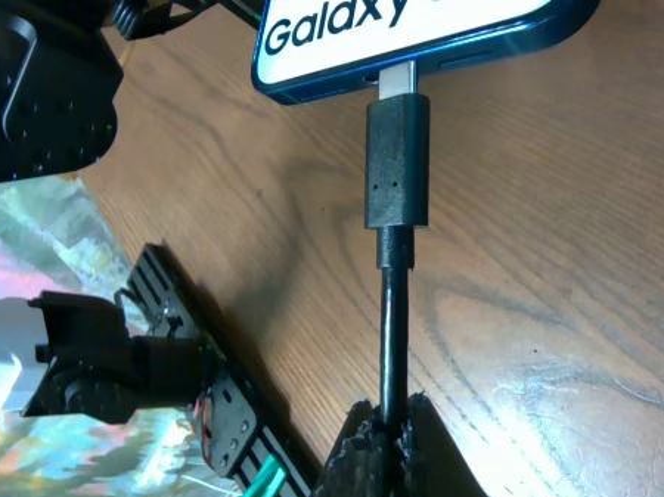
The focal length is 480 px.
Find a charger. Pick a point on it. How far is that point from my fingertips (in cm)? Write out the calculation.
Where the fingertips would meet: at (378, 438), depth ≈ 9.5 cm
Charger: at (397, 162), depth ≈ 9.2 cm
Forward = object depth - fingertip depth = 9.2 - 9.5 = -0.3 cm
Right of the fingertips ≈ 0.4 cm
Down from the fingertips ≈ -5.4 cm
Straight-line distance = √(forward² + right² + down²) = √((-0.3)² + 0.4² + (-5.4)²) = 5.4 cm
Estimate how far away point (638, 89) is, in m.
0.282
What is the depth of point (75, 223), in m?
0.863
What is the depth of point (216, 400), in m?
0.417
